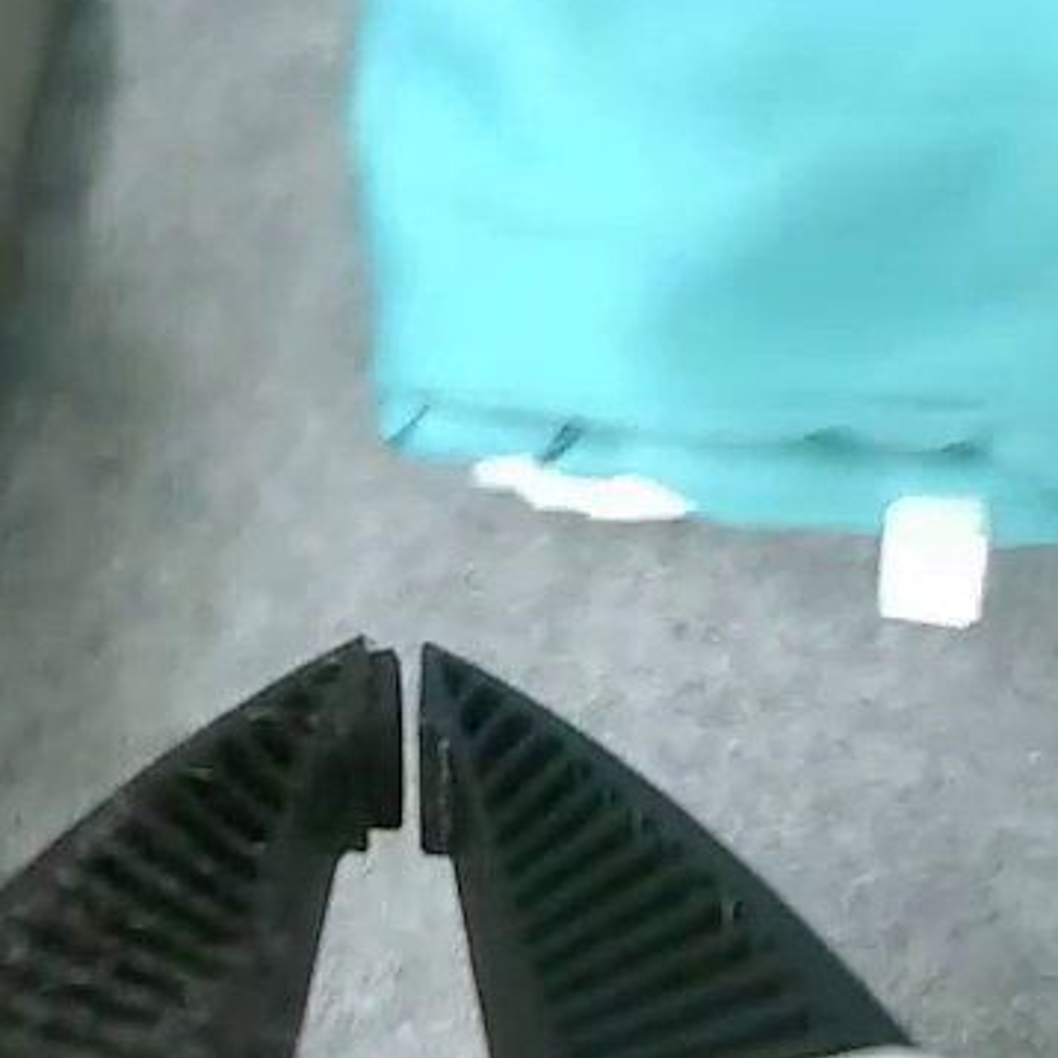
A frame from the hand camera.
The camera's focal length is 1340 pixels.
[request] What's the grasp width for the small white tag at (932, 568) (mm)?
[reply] 16 millimeters
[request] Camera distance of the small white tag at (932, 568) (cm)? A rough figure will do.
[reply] 20 centimeters
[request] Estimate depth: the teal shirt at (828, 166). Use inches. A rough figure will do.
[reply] 8 inches
